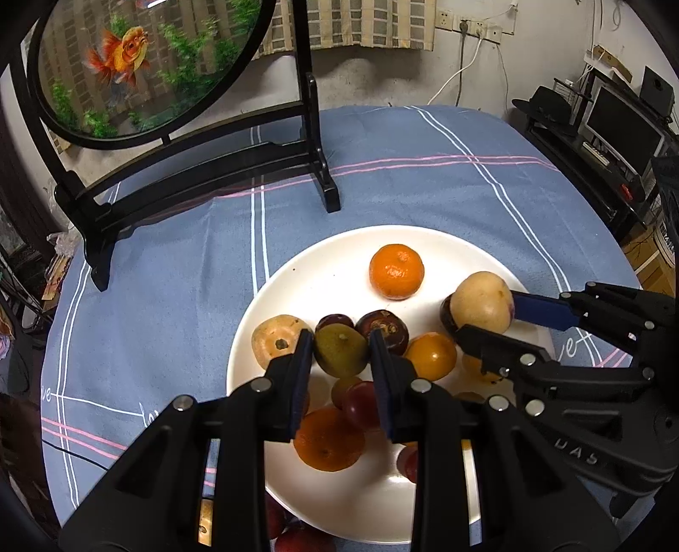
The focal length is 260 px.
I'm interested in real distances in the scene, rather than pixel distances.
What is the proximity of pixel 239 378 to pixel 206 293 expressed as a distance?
0.348ft

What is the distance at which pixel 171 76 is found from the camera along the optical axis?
16.6 cm

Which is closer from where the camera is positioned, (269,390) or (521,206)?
(269,390)

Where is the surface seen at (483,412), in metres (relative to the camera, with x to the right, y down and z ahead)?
(0.045, 0.044, 0.063)

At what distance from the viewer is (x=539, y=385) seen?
0.069 m

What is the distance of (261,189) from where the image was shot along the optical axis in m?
0.323

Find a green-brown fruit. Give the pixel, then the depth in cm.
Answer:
[340,349], 11.1 cm

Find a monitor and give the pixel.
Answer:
[620, 123]

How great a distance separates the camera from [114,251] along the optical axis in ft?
0.914

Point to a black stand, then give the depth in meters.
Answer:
(204, 170), 0.273 meters

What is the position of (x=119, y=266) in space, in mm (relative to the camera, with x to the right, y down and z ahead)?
(-298, -4, 262)

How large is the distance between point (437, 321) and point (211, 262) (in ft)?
0.750

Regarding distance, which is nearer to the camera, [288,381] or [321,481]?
[288,381]

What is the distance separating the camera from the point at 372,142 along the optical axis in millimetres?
353

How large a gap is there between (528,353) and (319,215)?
0.830 feet

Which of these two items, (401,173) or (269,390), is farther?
(401,173)

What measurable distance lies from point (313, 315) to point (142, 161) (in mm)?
266

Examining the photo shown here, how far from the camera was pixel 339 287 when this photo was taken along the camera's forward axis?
0.222 meters

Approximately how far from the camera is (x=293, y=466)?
13.7 cm

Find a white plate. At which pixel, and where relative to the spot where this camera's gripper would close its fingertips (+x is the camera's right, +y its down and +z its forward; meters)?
[323, 272], offset (-0.013, -0.032, 0.091)

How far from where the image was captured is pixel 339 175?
325 millimetres

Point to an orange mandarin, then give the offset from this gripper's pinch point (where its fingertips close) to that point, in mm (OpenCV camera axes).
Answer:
(396, 271), offset (44, -33, 65)
